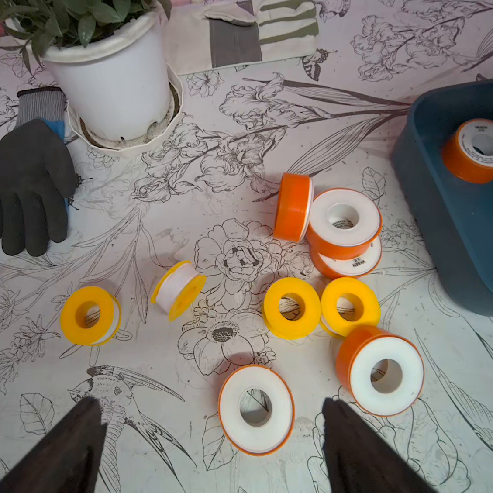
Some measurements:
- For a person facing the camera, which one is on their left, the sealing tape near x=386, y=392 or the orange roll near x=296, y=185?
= the sealing tape
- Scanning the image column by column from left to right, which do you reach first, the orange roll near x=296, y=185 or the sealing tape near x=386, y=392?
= the orange roll
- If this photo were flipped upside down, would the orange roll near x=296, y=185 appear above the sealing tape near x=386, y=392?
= no
